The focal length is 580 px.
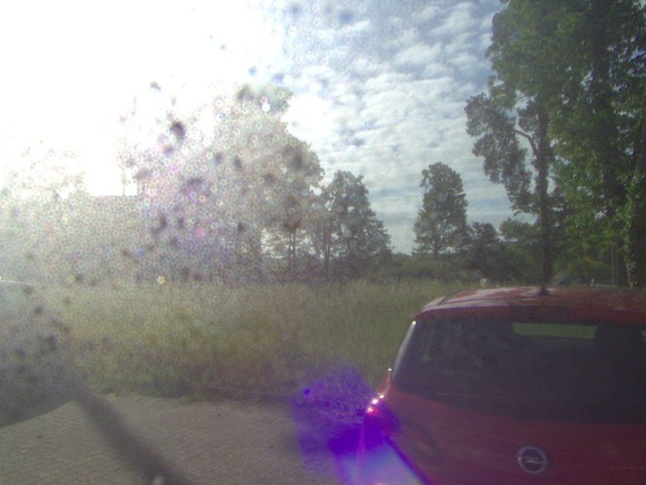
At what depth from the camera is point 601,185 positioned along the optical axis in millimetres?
26310

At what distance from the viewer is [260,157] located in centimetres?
5377

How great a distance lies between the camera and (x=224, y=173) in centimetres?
5170

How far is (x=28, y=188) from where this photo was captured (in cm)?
7317

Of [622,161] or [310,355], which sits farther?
[622,161]

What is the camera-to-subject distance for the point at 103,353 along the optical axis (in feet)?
30.6

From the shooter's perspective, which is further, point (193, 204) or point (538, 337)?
point (193, 204)

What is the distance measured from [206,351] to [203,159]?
46509 millimetres

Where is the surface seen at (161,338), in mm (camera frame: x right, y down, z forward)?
(-2548, 1436, 8797)

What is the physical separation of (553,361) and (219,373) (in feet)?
15.0

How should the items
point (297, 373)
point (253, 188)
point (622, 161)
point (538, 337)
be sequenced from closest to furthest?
point (538, 337) → point (297, 373) → point (622, 161) → point (253, 188)

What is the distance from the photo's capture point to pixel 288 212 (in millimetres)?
51349

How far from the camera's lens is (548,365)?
14.7ft

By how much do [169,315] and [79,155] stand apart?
6741cm

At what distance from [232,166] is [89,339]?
1713 inches

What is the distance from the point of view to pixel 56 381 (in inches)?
314

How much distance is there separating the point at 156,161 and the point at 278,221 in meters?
11.7

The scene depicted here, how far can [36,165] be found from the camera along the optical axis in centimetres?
6886

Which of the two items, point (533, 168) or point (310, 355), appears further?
point (533, 168)

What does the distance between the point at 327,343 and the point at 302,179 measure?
4394cm

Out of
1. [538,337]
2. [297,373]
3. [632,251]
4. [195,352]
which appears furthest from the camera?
[632,251]

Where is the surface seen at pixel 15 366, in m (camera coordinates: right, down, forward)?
(-4.30, 1.66, 7.55)

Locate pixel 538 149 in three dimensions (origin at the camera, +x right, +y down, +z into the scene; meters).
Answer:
(15.30, -6.43, 44.90)
